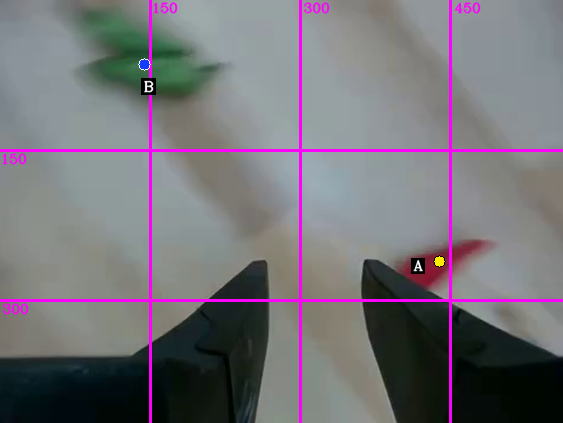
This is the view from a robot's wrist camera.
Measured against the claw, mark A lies right.
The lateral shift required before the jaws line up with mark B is 7.3 cm to the left.
